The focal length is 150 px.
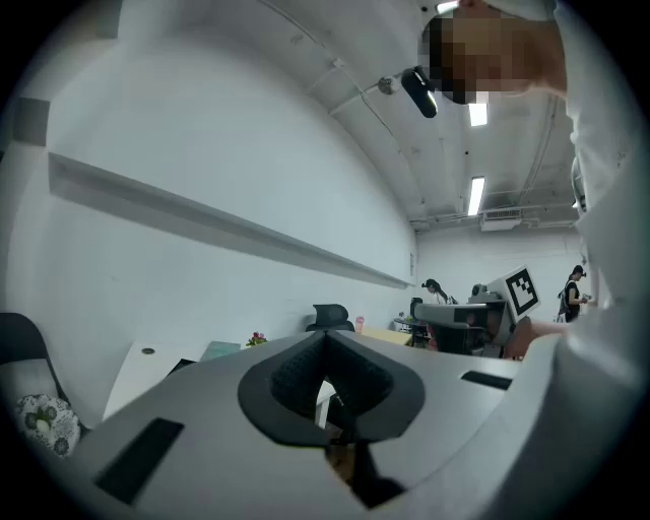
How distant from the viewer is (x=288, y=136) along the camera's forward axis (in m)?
0.93

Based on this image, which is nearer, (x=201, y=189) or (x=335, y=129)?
(x=201, y=189)

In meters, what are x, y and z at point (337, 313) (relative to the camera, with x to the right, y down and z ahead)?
(0.122, 0.448, 1.172)

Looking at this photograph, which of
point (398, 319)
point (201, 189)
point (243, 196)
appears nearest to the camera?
point (201, 189)

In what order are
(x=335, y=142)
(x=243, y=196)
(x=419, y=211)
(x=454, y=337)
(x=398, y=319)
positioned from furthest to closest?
1. (x=419, y=211)
2. (x=398, y=319)
3. (x=335, y=142)
4. (x=243, y=196)
5. (x=454, y=337)

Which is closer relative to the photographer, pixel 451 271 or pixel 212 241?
pixel 212 241

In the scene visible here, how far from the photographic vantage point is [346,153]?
1506 mm

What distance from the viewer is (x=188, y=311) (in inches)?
23.98

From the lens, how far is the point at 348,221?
1.43 m

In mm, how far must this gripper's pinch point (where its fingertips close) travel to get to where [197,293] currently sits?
858

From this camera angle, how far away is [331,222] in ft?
4.05

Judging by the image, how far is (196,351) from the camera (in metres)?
0.60

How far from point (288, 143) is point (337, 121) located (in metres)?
1.02

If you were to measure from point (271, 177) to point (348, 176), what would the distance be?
0.95 meters

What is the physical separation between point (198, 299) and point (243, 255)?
13.64 inches

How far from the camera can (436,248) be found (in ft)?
12.57

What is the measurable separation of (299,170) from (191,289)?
3.278 feet

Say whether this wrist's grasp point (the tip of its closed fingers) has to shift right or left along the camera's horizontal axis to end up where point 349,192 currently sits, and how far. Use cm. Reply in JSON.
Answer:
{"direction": "right", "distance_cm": 27.3}

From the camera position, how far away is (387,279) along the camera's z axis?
8.312ft

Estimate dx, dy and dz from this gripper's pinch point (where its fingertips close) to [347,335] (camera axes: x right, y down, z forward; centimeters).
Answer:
(1.0, 0.3, -0.8)

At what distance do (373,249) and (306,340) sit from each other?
72.21 inches

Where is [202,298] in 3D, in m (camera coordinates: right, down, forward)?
(-0.626, 0.216, 0.670)

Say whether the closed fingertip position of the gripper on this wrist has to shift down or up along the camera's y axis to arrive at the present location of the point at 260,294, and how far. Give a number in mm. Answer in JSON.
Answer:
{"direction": "down", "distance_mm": 183}

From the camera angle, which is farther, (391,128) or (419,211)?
(419,211)

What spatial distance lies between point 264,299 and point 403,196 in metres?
3.08

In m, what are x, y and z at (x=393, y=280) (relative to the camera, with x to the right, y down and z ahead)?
(1.356, 0.456, 2.751)

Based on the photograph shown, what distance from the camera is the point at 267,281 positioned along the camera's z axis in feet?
3.16
